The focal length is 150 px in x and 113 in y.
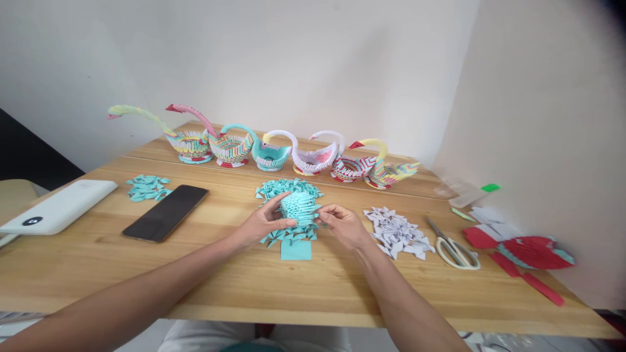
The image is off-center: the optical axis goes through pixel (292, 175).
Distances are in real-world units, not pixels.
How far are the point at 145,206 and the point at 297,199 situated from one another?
1.127 feet

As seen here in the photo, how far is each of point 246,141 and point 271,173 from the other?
0.497 ft

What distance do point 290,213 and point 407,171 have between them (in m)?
0.475

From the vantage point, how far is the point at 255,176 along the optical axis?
1.590ft

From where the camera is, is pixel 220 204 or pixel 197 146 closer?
pixel 220 204

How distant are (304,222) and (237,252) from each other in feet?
0.427

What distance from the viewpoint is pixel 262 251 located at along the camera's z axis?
12.09 inches

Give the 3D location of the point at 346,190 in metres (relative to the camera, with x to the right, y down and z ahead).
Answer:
(0.189, 0.070, 0.537)

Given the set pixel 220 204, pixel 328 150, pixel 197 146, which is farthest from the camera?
pixel 328 150

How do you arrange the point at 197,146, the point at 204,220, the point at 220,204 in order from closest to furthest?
the point at 204,220 < the point at 220,204 < the point at 197,146

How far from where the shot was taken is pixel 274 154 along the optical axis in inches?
21.27

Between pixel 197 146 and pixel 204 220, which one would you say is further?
pixel 197 146

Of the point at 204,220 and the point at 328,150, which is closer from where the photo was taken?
the point at 204,220

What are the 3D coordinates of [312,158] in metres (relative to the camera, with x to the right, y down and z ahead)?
(0.074, -0.080, 0.559)

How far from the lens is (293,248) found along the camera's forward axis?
32.0 cm

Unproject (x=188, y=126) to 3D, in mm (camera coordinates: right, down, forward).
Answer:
(-477, -297, 705)

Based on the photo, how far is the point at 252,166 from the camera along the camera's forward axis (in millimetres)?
527

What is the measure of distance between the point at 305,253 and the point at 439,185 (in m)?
0.664

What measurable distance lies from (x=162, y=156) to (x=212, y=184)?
0.226m

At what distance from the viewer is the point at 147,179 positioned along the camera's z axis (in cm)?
39.9

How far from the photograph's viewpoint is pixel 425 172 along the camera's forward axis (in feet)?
2.421

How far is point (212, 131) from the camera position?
0.450 meters

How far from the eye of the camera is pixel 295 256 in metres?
0.308
